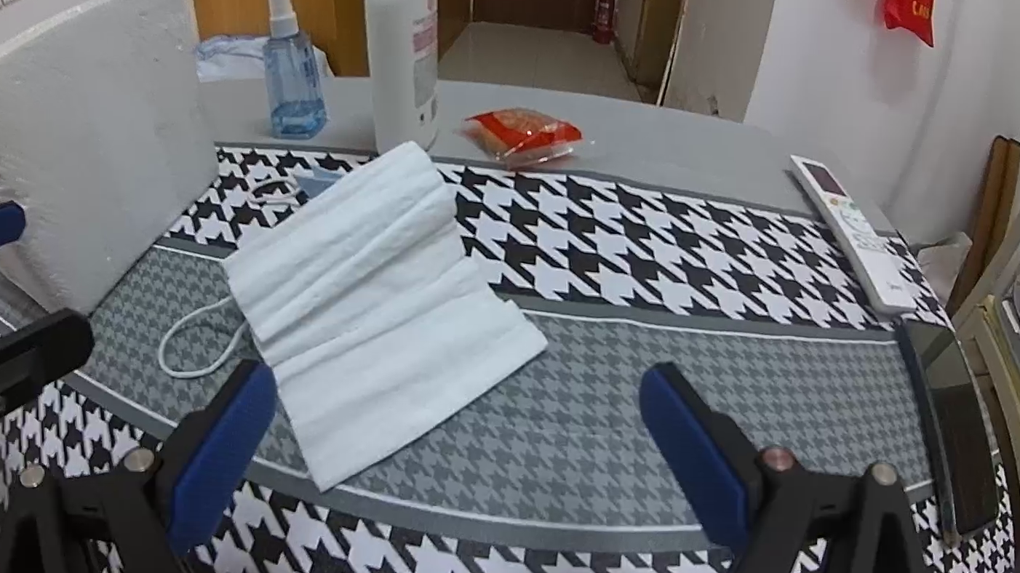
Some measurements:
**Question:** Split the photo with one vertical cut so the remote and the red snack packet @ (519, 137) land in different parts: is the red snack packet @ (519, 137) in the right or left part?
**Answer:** left

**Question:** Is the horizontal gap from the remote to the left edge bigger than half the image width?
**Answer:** yes

